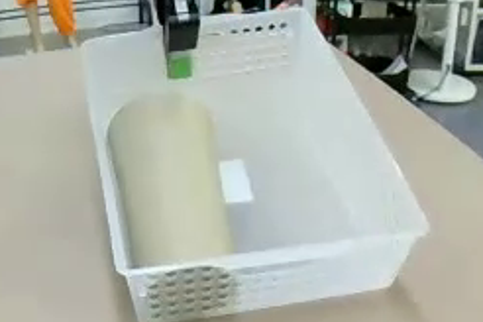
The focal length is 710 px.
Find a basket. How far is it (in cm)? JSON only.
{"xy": [326, 220], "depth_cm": 62.0}
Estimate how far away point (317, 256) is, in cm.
47.0
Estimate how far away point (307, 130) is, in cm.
67.5
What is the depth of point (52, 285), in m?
0.550
